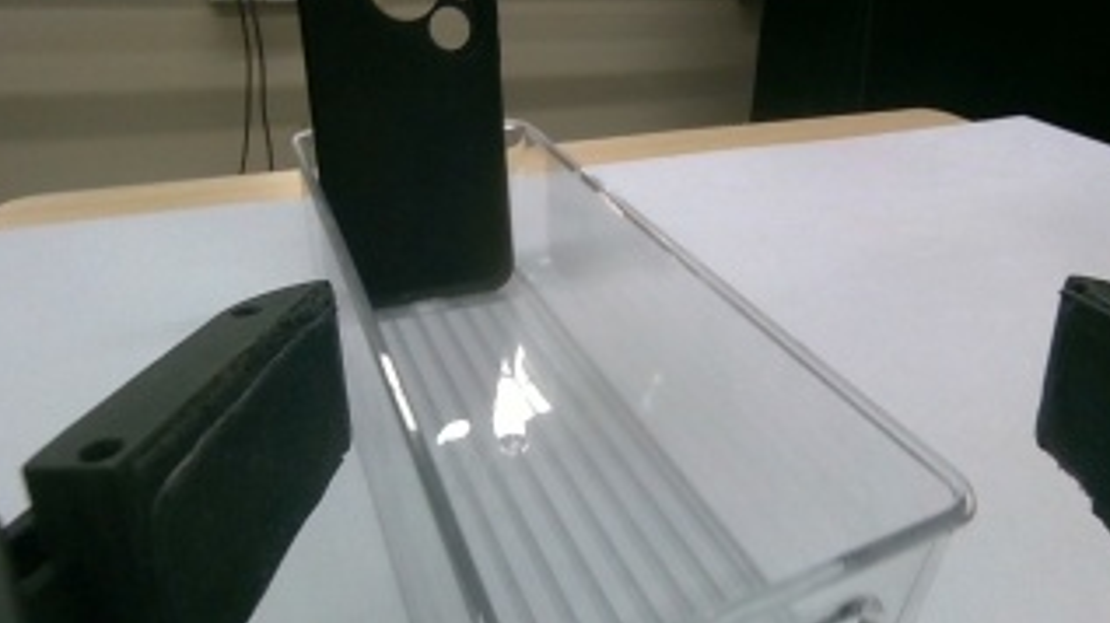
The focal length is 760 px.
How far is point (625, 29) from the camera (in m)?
1.824
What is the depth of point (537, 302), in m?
0.339
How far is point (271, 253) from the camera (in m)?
0.371
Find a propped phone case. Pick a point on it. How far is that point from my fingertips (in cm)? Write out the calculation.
Where the fingertips would meet: pixel (681, 312), depth ≈ 11.4 cm
Propped phone case: pixel (404, 106), depth ≈ 31.3 cm
Forward = object depth - fingertip depth = 31.3 - 11.4 = 19.9 cm
Right of the fingertips ≈ -9.7 cm
Down from the fingertips ≈ -7.2 cm
Distance = √(forward² + right² + down²) = √(19.9² + (-9.7)² + (-7.2)²) = 23.3 cm
